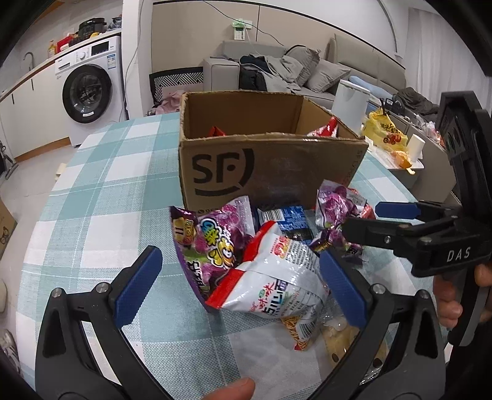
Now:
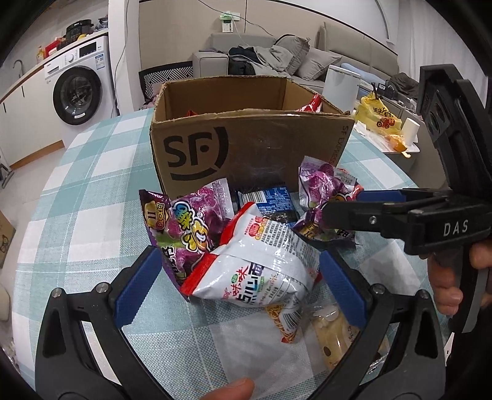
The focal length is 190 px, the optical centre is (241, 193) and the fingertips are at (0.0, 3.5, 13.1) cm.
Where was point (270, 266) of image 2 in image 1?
[293, 282]
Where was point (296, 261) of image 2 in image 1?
[315, 278]
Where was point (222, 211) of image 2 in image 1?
[243, 228]
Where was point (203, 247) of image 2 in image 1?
[228, 263]
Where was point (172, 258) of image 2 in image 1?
[197, 273]
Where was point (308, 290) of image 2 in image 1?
[323, 302]
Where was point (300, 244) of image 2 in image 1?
[318, 262]
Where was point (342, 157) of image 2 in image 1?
[353, 178]
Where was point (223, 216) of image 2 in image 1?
[244, 232]
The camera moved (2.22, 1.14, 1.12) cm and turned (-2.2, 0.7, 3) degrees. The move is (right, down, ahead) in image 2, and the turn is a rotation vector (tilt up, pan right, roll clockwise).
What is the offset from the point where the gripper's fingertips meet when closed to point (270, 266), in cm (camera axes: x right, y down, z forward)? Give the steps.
Match in image 1: (293, 282)
Lens distortion: too large to triangulate
Depth by eye ~ 12.3 cm
Right of the camera ~ 2.1 cm
Down from the camera ~ 5.1 cm
Offset = (right, down, depth) - fingertips = (2.1, 5.1, 12.3) - (0.0, 3.5, 13.1) = (2.1, 1.6, -0.8) cm
Is that point where the fingertips would close? maybe
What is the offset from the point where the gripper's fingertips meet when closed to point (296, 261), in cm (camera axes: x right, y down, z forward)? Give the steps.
Match in image 1: (315, 278)
Lens distortion: too large to triangulate
Depth by eye ~ 12.9 cm
Right of the camera ~ 4.1 cm
Down from the camera ~ 5.0 cm
Offset = (right, down, depth) - fingertips = (4.1, 5.0, 12.9) - (0.0, 3.5, 13.1) = (4.1, 1.5, -0.2) cm
Is that point where the fingertips would close? maybe
